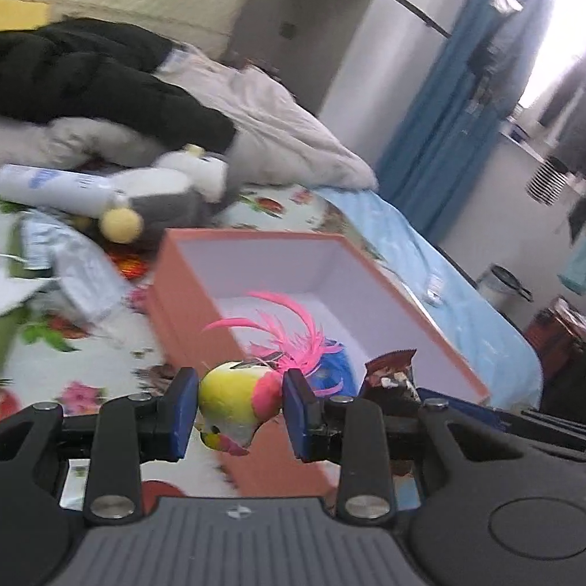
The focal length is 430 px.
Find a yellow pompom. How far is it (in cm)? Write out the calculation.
Pixel: (121, 224)
Edge pixels: (99, 225), (143, 225)
Apparent size = 143 - 99 = 44 px
Physical size: about 6.1 cm
Distance from the camera = focal length * physical size / apparent size = 430 * 6.1 / 44 = 59.6 cm
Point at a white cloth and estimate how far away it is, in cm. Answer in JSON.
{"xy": [282, 143], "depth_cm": 111.6}
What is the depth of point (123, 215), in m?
0.565
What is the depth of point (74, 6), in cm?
158.8
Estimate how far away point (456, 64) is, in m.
2.232
